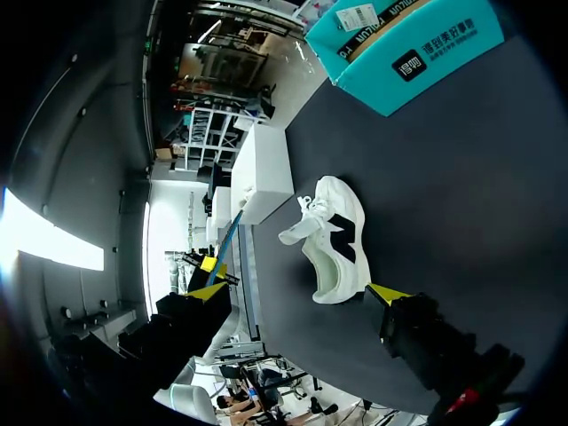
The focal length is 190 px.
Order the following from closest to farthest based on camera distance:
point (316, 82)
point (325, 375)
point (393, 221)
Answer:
point (393, 221)
point (325, 375)
point (316, 82)

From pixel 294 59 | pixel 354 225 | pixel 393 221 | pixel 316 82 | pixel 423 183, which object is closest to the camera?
pixel 423 183

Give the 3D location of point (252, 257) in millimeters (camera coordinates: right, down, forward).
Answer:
(-257, 224, 1026)

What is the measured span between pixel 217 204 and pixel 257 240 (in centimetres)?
84.6

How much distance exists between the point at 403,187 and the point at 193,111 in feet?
11.706

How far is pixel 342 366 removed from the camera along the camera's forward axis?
395mm

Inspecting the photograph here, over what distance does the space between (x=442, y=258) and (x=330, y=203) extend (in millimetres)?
253

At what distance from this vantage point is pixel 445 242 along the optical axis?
0.231 m

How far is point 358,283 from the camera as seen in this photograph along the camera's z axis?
348 millimetres

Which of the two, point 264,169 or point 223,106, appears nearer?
point 264,169

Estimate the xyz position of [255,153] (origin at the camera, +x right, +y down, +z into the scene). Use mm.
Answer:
(-147, -227, 607)

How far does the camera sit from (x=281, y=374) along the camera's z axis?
2.014m

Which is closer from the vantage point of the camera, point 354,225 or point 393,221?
point 393,221

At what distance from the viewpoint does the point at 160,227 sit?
3836 millimetres

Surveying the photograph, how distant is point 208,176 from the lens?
14.351ft

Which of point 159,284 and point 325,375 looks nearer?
point 325,375

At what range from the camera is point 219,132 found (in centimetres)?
387.6

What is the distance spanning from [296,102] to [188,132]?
2.405m

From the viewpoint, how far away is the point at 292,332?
63.6cm

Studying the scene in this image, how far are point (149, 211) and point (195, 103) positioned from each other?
3.098 meters

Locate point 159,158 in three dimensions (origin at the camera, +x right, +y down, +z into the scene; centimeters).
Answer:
(-394.5, -171.8, 404.5)

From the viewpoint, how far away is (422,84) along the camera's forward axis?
0.222 m

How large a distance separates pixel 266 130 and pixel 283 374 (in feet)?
9.648
